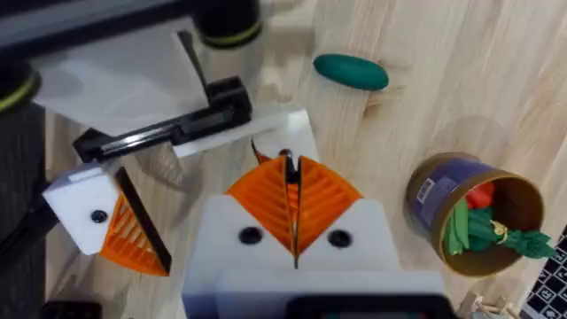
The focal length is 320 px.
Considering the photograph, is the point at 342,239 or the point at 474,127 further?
the point at 474,127

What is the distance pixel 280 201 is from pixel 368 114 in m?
0.266

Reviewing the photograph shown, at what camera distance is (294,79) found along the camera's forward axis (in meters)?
0.383

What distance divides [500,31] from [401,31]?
0.133m

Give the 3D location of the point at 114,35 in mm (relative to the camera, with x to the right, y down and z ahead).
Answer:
(-38, -26, 71)

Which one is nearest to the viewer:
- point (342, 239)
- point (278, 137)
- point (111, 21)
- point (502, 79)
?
point (111, 21)

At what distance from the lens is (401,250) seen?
496mm

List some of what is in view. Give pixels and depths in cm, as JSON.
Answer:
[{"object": "green oblong vegetable", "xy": [352, 71], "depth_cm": 36.0}, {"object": "screw", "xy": [290, 168], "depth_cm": 20.7}, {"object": "table", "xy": [496, 81], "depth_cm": 42.8}]

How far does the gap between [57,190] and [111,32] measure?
0.171 meters

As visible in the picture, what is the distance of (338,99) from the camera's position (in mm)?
400

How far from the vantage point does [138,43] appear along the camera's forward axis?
0.107 meters

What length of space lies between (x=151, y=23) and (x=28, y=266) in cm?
157.4

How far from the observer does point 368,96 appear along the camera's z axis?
1.329ft

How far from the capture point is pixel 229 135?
192mm

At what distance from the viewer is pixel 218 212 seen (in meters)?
0.164

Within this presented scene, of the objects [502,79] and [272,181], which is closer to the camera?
[272,181]

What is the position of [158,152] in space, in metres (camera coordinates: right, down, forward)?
(-0.153, -0.002, 0.384)

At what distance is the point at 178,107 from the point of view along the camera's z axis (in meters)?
0.170
